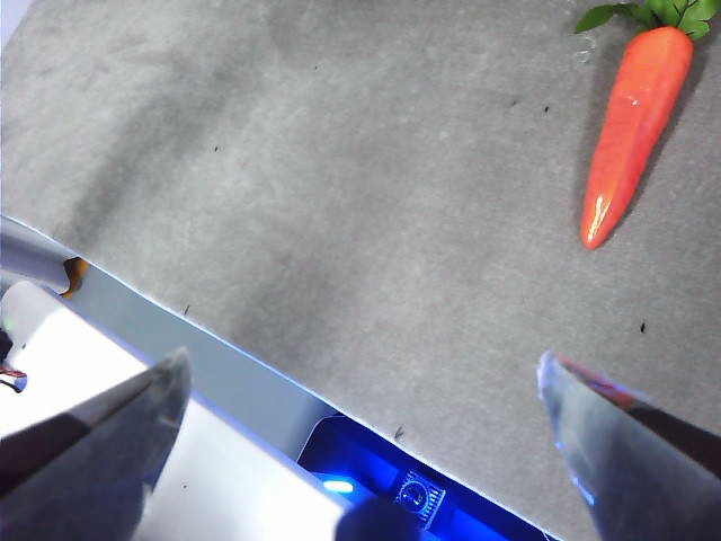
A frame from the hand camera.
The distance separating the carrot located at (657, 56) from the fingertips is 285 mm.
